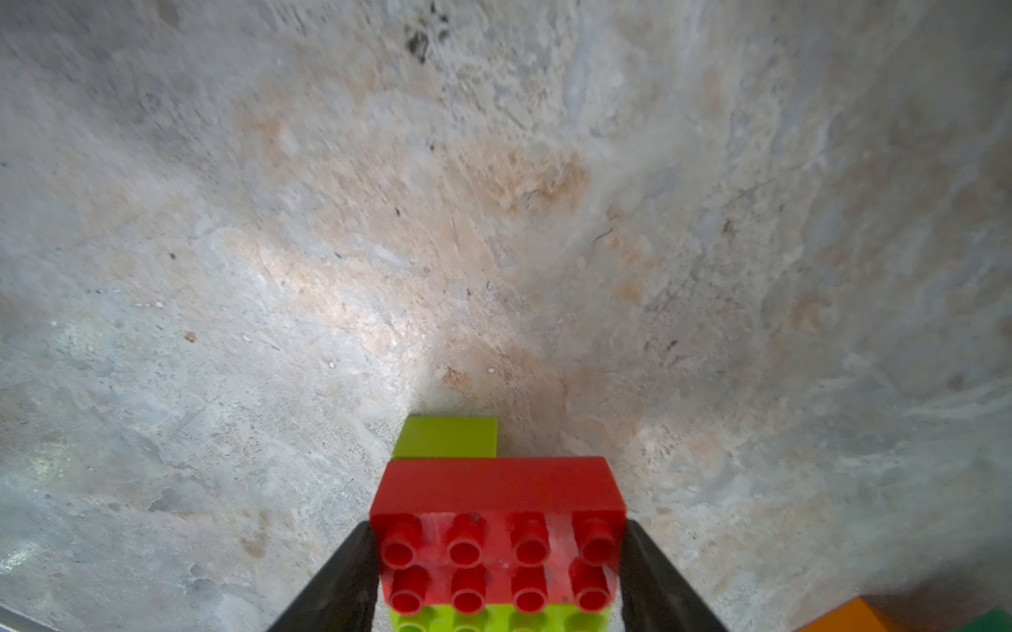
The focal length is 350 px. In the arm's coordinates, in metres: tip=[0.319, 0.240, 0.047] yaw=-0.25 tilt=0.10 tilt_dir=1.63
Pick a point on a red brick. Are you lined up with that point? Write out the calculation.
Red brick: at (496, 488)
Going straight down, the gripper lands at: (494, 535)
Error right in the picture: about 0.000 m
Error up in the picture: about 0.016 m
Picture right, in the arm's axes = (cos(yaw), sin(yaw)) = (cos(-0.25), sin(-0.25)) = (0.969, -0.247)
Picture up, in the arm's axes = (-sin(yaw), cos(yaw)) = (0.247, 0.969)
Move = error right * picture right + error up * picture up = 0.000 * (0.969, -0.247) + 0.016 * (0.247, 0.969) = (0.004, 0.016) m
Goal = tip + move = (0.319, 0.240) + (0.004, 0.016) = (0.323, 0.256) m
Distance to move = sqrt(0.004^2 + 0.016^2) = 0.016 m
Lined up (within 0.02 m)? 0.016 < 0.02, so yes
